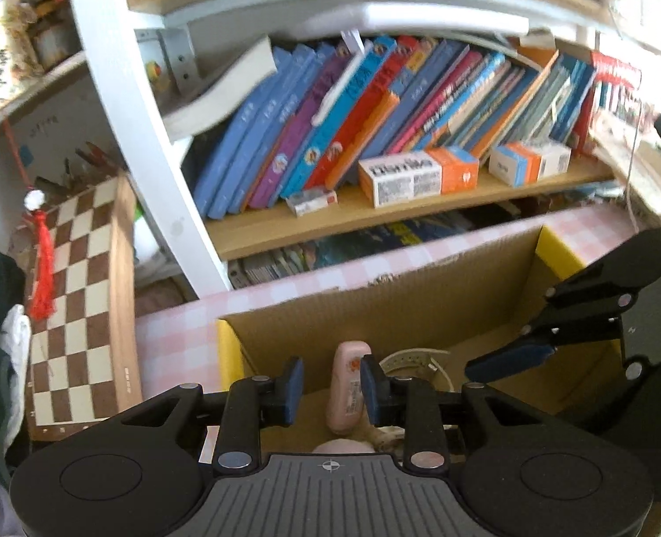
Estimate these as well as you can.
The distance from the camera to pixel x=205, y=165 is 357 millimeters.
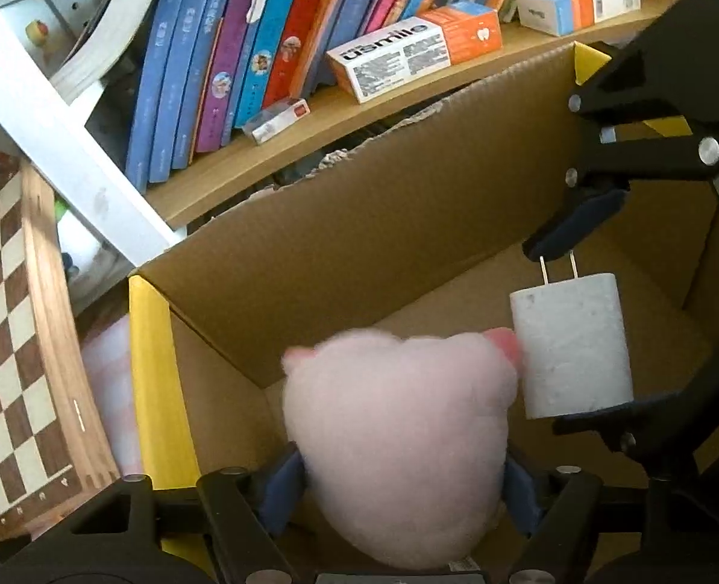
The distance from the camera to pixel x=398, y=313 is 259 millimeters.
